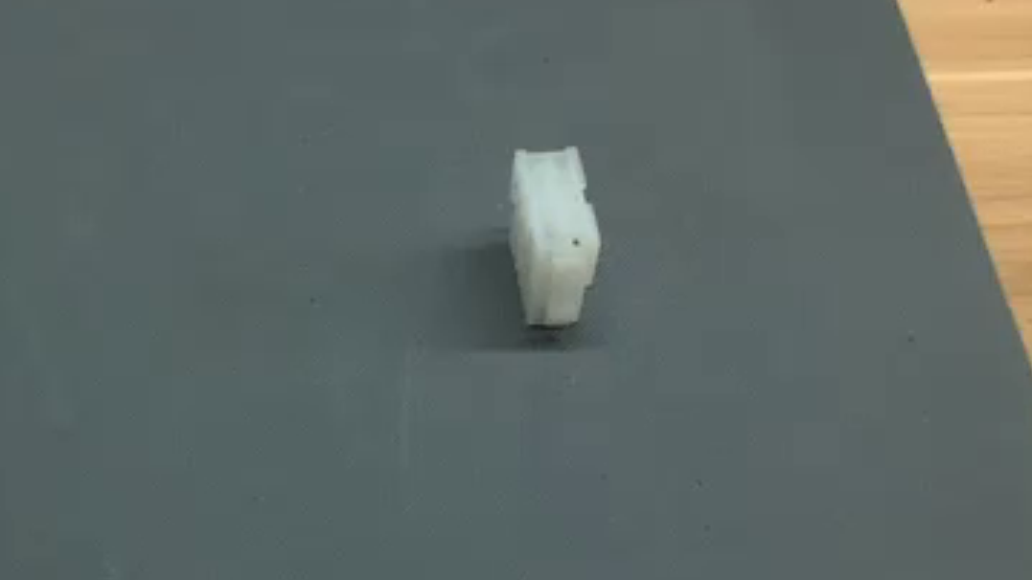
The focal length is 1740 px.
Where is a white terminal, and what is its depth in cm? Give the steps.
Location: (553, 216)
Opposite edges: (554, 153), (554, 325)
Size in the image = 325 − 153 = 172 px
Real size ≈ 3.2 cm
Depth = focal length × real size / size in the image = 1740 × 3.2 / 172 = 32.4 cm
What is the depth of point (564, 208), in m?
0.32
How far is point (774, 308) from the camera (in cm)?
33.3
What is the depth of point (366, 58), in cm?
37.7
